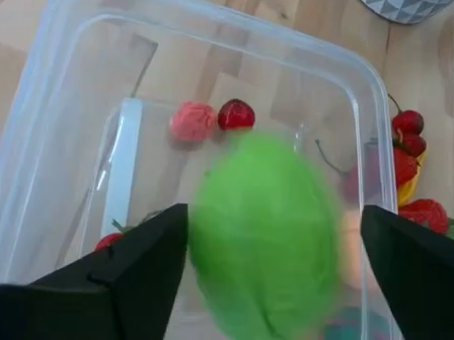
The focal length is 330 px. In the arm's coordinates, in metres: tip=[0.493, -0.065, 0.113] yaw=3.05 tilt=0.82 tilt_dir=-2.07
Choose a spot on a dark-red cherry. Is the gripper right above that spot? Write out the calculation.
Dark-red cherry: at (236, 112)
Spot straight below the gripper: (202, 250)
Offset right in the picture ≈ 0.011 m
Offset up in the picture ≈ 0.079 m
Picture right, in the arm's axes = (cos(yaw), sin(yaw)) = (cos(3.05), sin(3.05)) = (-0.996, 0.091)
Picture up, in the arm's axes = (-sin(yaw), cos(yaw)) = (-0.091, -0.996)
Move = offset right · picture right + offset up · picture up = 0.011 · (-0.996, 0.091) + 0.079 · (-0.091, -0.996) = (-0.018, -0.078) m
Target = tip + move = (0.493, -0.065) + (-0.018, -0.078) = (0.475, -0.143) m
Length of the move = √((-0.018)² + (-0.078)²) = 0.080 m
Lined up (within 0.02 m)? 0.080 ≥ 0.02, so no
